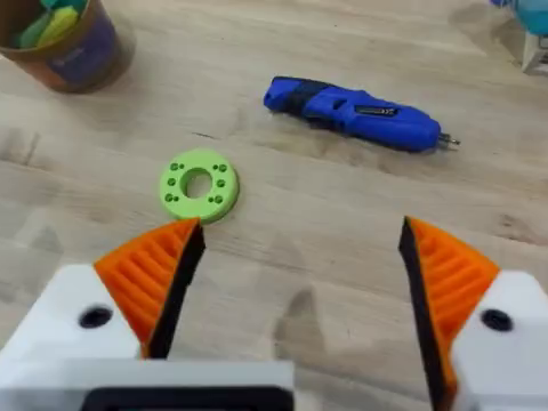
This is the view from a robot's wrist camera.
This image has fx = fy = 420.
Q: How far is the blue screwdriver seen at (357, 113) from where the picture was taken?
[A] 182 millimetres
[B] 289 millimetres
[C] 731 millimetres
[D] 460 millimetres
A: [D] 460 millimetres
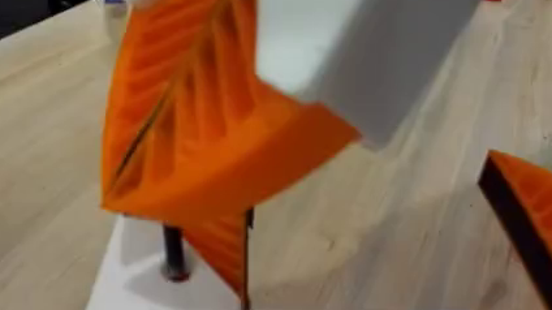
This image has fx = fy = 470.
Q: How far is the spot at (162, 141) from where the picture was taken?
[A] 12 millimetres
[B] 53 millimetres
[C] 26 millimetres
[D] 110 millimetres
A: [D] 110 millimetres
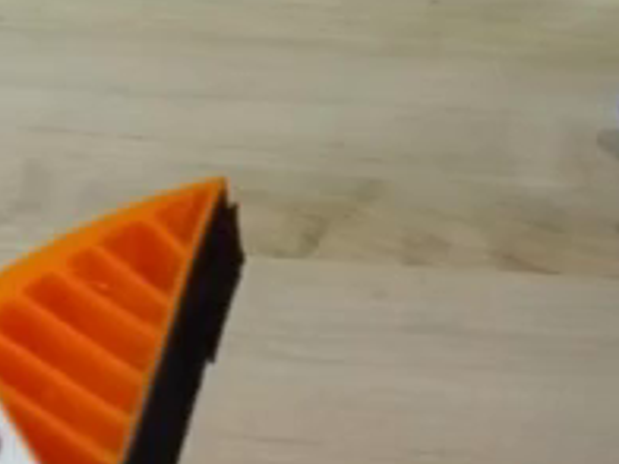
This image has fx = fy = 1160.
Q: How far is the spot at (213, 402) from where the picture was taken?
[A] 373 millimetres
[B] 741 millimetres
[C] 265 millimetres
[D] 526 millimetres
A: [A] 373 millimetres
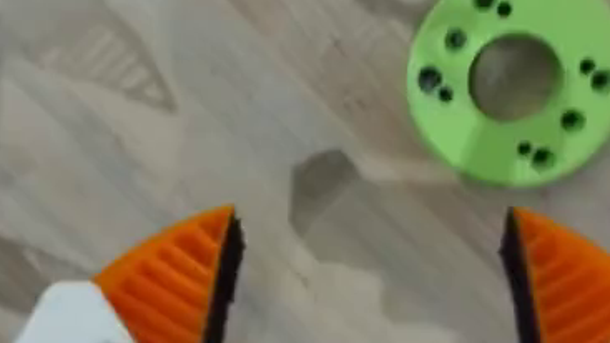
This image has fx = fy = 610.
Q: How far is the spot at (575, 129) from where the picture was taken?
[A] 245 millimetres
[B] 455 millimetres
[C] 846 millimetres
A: [A] 245 millimetres
